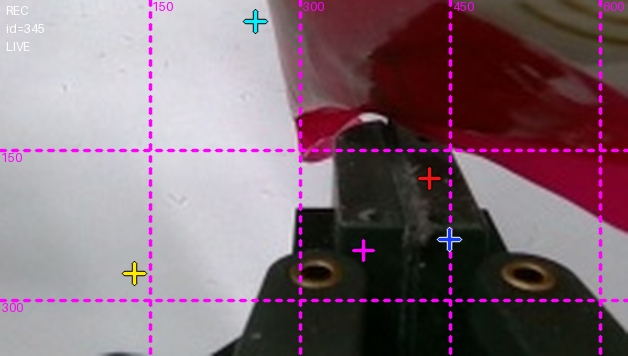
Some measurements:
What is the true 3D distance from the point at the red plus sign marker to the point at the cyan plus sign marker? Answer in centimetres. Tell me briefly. About 25.1 cm apart.
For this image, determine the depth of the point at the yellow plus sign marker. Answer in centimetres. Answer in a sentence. The depth is 20.3 cm.
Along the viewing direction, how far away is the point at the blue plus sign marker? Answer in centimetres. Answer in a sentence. It's 7.7 cm away.
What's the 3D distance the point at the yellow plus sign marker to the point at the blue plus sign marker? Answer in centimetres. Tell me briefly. Close to 14.8 cm.
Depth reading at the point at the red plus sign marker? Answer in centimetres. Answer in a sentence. It's about 9.0 cm away.
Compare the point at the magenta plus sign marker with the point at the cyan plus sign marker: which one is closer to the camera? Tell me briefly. Closer: the point at the magenta plus sign marker
